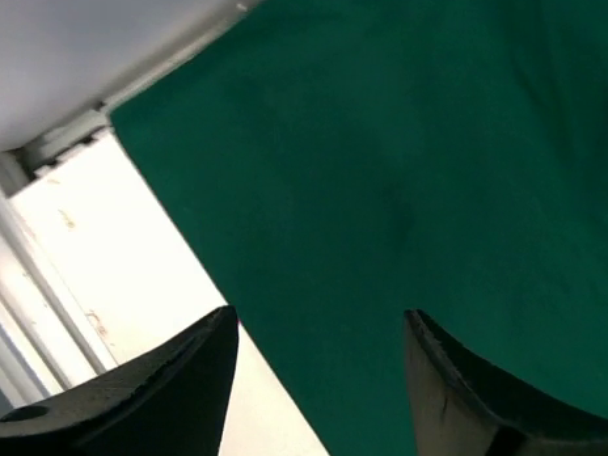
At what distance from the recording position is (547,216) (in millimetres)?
277

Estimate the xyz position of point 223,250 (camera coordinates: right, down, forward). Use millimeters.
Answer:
(-47, 14, 311)

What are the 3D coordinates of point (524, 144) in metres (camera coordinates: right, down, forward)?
(0.119, -0.045, 0.271)

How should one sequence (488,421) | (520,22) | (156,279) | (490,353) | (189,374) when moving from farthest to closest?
(156,279), (490,353), (520,22), (189,374), (488,421)

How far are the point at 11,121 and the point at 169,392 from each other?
287 mm

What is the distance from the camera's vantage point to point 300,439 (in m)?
0.331

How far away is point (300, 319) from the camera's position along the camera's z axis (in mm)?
314

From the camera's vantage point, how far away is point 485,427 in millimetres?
65

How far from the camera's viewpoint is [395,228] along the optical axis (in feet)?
0.963

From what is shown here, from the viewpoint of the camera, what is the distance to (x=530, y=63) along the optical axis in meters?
0.264

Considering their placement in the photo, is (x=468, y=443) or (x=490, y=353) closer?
(x=468, y=443)

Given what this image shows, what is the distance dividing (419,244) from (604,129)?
0.376 feet

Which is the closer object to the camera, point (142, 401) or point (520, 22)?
point (142, 401)

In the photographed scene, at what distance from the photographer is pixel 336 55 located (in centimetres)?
27.9

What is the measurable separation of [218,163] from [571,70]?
0.196 metres

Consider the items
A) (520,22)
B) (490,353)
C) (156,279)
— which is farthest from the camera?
(156,279)

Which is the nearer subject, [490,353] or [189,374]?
[189,374]

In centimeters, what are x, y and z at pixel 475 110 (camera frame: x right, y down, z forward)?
(9.1, -6.2, 27.2)

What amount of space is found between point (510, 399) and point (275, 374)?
25.4cm

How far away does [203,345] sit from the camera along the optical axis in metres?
0.114

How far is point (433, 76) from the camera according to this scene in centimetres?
27.3

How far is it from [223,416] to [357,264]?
17.8 centimetres

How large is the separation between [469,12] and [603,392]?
230mm
